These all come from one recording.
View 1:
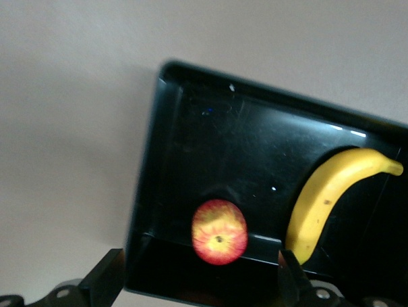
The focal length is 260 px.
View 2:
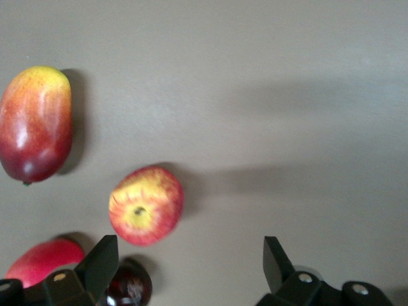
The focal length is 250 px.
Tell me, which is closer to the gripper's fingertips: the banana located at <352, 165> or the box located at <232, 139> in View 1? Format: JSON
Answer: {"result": "box"}
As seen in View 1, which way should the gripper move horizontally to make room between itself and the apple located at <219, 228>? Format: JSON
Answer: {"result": "left"}
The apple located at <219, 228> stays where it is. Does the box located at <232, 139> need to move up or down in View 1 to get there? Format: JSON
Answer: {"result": "down"}
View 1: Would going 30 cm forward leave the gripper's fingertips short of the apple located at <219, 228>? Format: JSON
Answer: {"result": false}
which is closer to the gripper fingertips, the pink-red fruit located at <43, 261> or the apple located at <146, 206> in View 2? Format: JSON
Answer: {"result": "apple"}
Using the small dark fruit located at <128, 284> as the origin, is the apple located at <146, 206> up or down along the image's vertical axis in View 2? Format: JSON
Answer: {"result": "up"}
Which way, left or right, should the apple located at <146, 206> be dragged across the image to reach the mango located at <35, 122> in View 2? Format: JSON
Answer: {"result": "left"}
